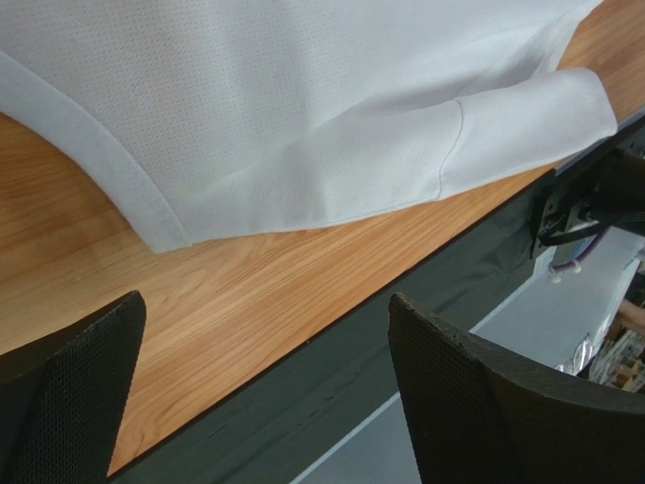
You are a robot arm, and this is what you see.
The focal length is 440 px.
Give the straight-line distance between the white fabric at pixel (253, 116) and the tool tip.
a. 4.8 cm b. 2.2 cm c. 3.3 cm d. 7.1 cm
d.
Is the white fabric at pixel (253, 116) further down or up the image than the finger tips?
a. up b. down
a.
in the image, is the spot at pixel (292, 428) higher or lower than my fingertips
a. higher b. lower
b.
